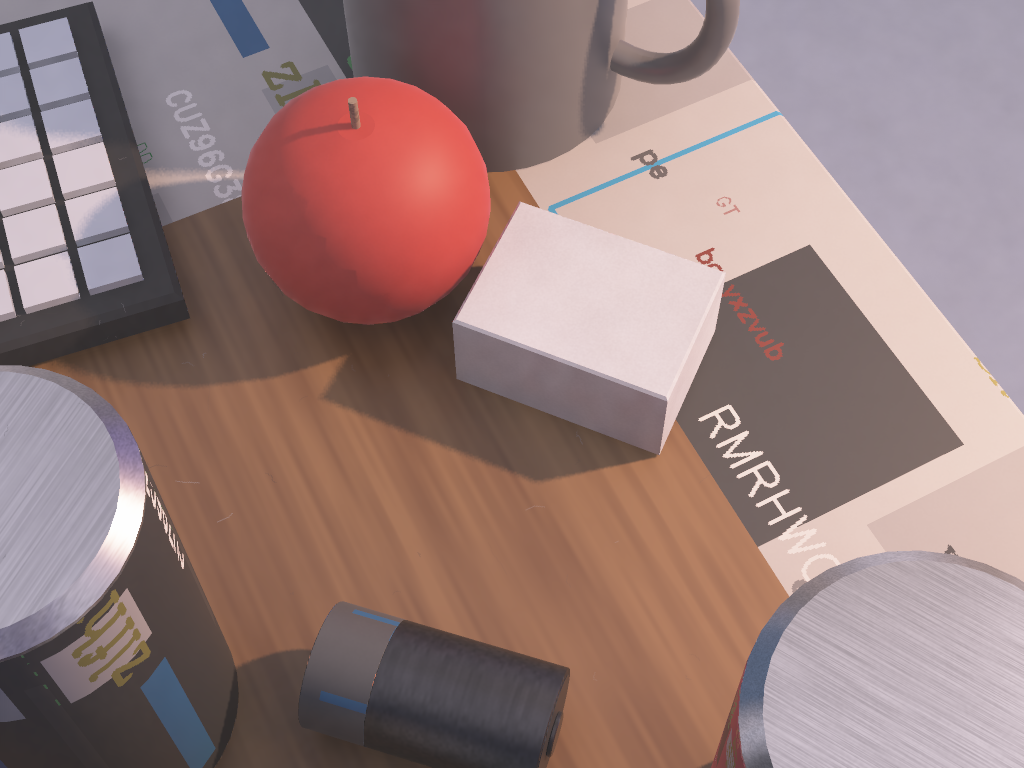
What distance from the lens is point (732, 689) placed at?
1.317 ft

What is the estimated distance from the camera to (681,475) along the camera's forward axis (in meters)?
0.434

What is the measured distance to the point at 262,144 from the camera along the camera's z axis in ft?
1.401

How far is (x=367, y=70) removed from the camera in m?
0.479

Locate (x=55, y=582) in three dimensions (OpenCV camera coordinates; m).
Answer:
(-0.085, 0.037, 0.286)

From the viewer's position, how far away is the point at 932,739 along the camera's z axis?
281 millimetres

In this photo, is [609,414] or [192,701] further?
[609,414]

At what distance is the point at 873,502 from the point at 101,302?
9.08 inches

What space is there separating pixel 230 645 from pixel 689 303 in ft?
0.513

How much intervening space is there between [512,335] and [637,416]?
0.136 feet

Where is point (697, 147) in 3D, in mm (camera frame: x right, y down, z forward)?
(60, -77, 497)

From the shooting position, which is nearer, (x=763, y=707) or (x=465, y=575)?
(x=763, y=707)

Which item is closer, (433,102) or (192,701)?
(192,701)

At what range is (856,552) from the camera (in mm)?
422

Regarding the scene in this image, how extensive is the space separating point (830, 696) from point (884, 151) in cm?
142.0

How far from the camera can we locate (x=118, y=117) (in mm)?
487

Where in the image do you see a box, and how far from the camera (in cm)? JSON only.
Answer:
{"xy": [587, 326], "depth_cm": 42.3}

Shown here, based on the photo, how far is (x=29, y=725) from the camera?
12.24 inches
